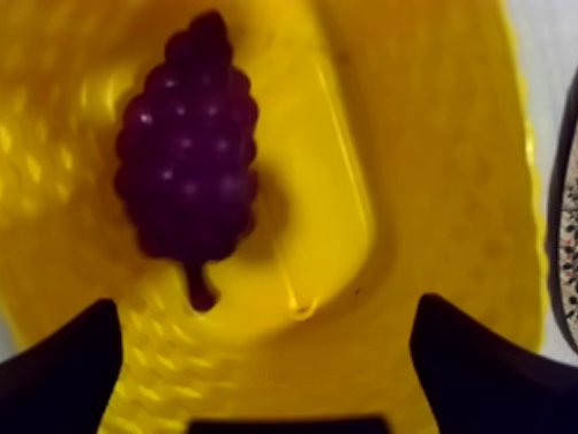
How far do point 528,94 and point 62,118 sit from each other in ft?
0.827

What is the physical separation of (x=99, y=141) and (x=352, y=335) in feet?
0.572

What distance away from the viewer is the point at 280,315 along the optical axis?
0.261 m

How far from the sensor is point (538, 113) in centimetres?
22.9

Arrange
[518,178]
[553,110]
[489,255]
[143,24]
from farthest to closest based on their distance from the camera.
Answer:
[553,110], [143,24], [489,255], [518,178]

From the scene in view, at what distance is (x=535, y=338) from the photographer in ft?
0.473

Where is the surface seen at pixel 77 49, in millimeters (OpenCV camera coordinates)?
(-97, -79, 180)

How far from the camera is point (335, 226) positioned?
24.6 cm

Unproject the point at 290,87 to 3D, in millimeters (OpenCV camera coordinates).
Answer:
(1, -66, 223)

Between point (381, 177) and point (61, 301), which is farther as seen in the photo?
point (381, 177)

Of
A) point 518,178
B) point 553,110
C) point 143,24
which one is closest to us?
point 518,178

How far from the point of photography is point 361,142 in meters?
0.233

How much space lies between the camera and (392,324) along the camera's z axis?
0.774ft

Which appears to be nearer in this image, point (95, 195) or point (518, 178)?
point (518, 178)

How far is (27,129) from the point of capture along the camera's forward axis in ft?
0.545

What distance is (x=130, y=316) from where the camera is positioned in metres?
0.215

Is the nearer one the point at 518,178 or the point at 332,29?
the point at 518,178

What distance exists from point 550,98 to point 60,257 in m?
0.276

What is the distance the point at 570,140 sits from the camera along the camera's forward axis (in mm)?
234

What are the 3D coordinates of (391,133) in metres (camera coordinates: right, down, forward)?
(0.052, -0.042, 0.218)

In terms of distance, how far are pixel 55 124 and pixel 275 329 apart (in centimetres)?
16.9

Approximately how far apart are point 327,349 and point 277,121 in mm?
127

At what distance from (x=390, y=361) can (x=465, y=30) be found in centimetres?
15.9
